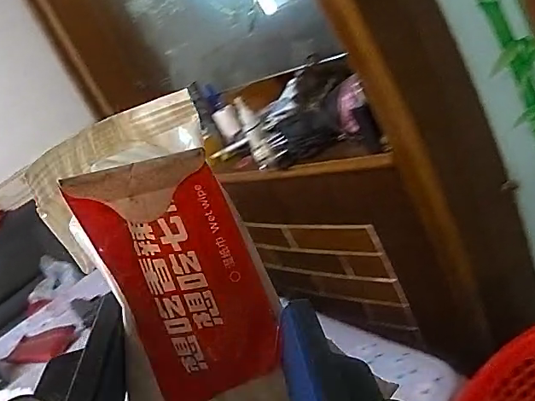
1. Hey, how wide's the red wet-wipe packet at x=186, y=294? Use centimeters.
Approximately 3.3 cm.
2. Whats the length of the red wet-wipe packet at x=186, y=294
Use centimeters.
Around 6.0 cm long.
